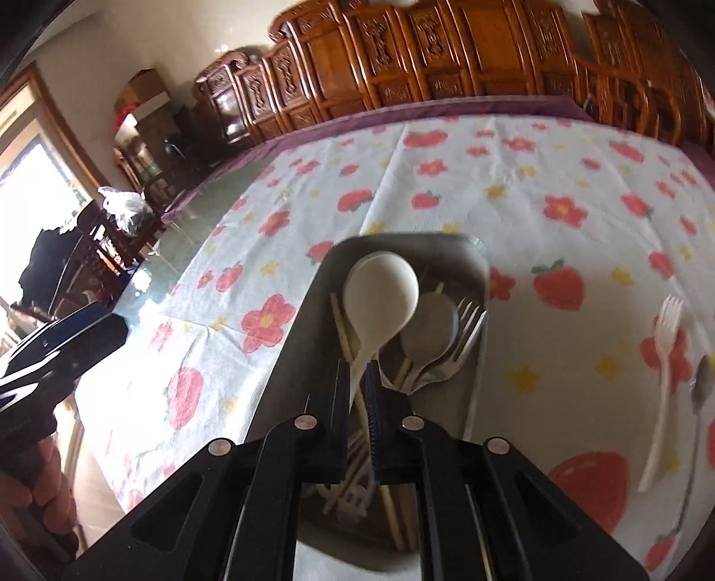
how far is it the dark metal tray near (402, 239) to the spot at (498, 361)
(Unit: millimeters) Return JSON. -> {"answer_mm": 114}
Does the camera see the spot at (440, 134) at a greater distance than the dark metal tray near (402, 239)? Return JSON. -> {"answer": true}
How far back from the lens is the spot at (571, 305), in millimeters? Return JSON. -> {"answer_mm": 169}
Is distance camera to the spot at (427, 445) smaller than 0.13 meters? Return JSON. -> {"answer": true}
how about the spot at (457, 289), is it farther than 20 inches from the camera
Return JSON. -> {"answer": false}
